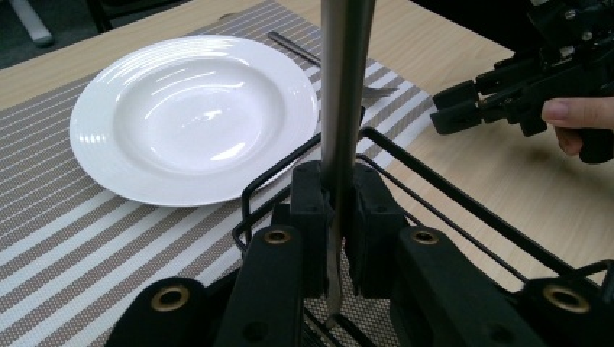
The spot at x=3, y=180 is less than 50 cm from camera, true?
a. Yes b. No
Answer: a
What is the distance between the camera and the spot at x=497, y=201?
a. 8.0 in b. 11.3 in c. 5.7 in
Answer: b
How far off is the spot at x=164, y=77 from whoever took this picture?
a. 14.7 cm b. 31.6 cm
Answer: b
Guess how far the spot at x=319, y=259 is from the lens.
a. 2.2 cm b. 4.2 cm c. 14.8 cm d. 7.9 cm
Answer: d
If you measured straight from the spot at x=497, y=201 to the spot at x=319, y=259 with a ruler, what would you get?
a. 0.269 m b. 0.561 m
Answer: a
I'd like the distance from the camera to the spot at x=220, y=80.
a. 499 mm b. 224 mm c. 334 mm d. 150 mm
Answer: c
